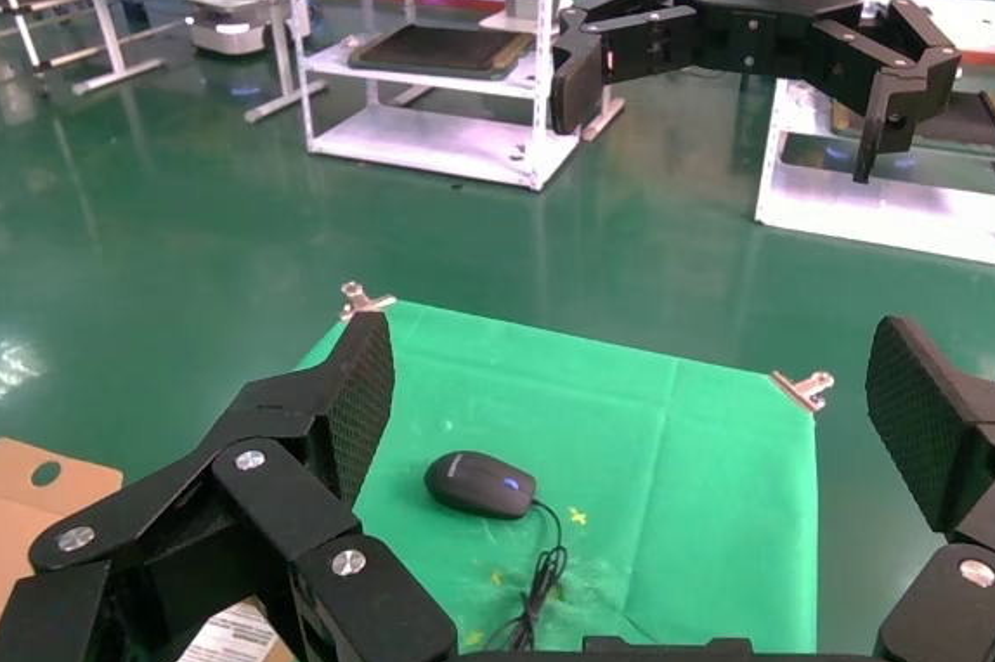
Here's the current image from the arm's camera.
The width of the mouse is 53 mm.
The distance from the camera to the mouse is 691 mm.
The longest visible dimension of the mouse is 100 mm.
